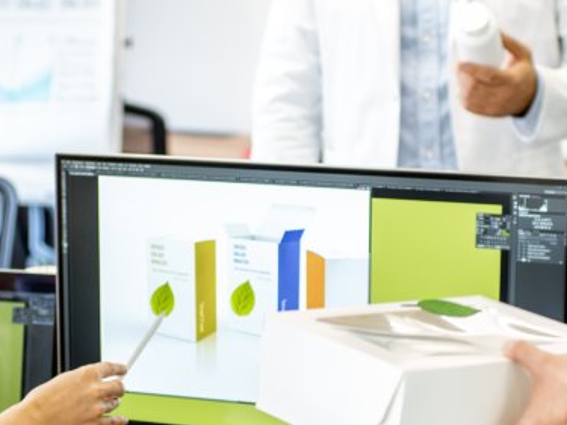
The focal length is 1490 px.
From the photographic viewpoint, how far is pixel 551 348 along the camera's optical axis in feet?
4.27

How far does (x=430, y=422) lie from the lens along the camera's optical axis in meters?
1.26

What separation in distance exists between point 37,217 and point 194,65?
2.99ft

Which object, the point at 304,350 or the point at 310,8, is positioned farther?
the point at 310,8

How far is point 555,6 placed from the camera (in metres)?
3.15

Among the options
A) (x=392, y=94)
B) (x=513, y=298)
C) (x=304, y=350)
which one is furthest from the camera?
(x=392, y=94)

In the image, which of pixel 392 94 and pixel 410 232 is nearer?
pixel 410 232

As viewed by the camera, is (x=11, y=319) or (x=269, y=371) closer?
(x=269, y=371)

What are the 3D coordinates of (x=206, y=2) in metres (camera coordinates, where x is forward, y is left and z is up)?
(4.98, 0.26, 0.70)

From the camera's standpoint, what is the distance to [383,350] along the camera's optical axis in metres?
1.30

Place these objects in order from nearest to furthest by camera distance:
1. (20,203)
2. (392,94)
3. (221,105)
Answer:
(392,94)
(20,203)
(221,105)

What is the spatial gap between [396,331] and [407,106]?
1.78m

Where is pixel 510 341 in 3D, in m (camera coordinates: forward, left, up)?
(1.32, -0.20, -0.11)

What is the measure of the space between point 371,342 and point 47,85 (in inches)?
118

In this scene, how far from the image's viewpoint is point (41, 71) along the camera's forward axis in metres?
4.19

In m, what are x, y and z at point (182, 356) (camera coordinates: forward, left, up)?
(1.77, 0.12, -0.17)

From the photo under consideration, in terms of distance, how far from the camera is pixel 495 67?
2.53 meters

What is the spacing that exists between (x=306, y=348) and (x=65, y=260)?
507 mm

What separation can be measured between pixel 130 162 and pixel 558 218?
0.50 meters

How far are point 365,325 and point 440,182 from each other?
326 mm

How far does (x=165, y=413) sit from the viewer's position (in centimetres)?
178

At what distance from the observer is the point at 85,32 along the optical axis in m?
4.18

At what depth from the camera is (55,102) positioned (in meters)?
4.19
